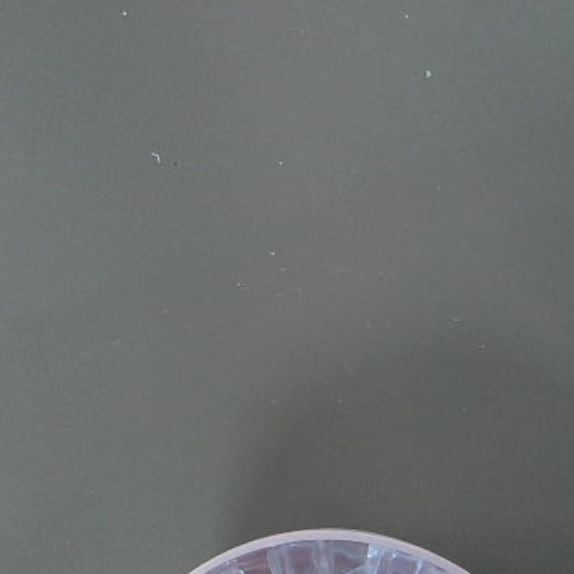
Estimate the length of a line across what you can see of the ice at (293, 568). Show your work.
Actual size ≈ 2.1 cm
Edge pixels: (271, 571), (320, 566)
Apparent size = √((320 - 271)² + (571 - 566)²) = 49 px
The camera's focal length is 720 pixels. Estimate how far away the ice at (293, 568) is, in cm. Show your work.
Depth = focal length · actual size / apparent size = 720 · 2.1 / 49 = 30.9 cm
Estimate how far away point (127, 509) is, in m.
0.381
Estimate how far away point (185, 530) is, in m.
0.377
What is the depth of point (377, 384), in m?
0.373
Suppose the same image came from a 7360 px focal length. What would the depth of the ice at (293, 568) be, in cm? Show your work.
Depth = focal length · actual size / apparent size = 7360 · 2.1 / 49 = 315.4 cm
